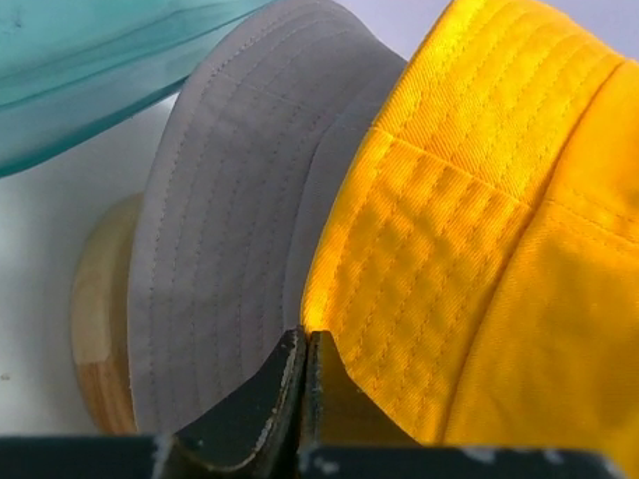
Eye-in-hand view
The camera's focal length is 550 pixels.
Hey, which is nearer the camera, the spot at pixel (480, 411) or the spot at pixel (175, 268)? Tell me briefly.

The spot at pixel (480, 411), it seems.

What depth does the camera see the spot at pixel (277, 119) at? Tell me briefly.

I'd say 17.9 cm.

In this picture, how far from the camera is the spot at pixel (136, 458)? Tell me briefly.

Roughly 3.2 cm.

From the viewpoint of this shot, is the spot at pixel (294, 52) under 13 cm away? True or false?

False

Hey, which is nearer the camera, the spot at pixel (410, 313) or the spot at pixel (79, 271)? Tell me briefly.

The spot at pixel (410, 313) is nearer.

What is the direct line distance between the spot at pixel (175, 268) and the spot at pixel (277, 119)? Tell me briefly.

It comes to 5.7 cm.

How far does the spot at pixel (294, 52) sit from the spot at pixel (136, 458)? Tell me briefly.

I'd say 17.9 cm.

